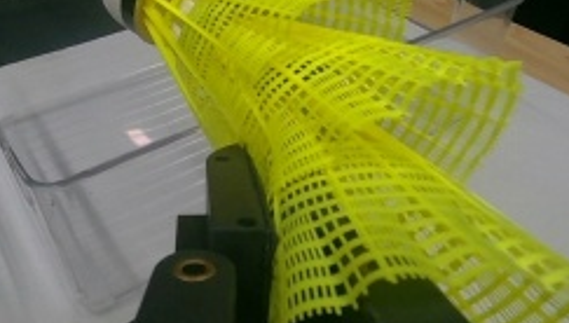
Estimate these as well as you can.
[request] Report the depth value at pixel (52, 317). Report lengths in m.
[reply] The camera is 0.201 meters from pixel (52, 317).
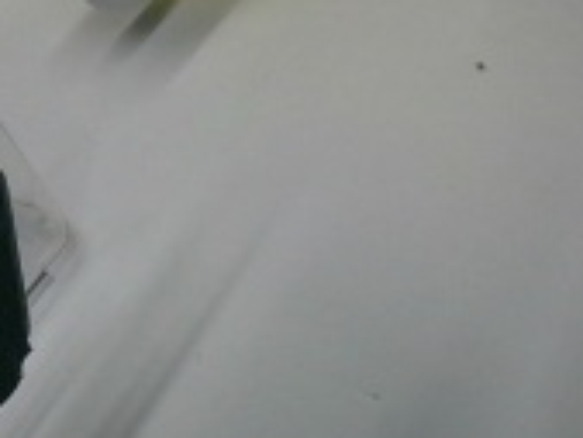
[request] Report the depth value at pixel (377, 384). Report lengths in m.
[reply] The camera is 0.148 meters from pixel (377, 384).
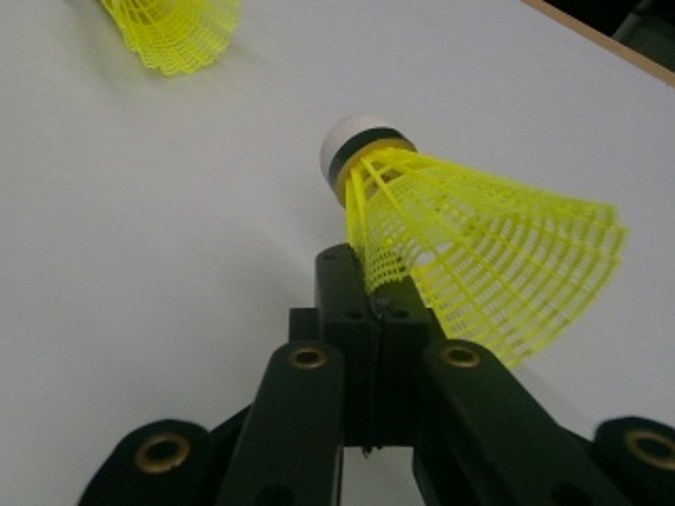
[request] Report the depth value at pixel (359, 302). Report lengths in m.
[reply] The camera is 0.084 meters from pixel (359, 302).
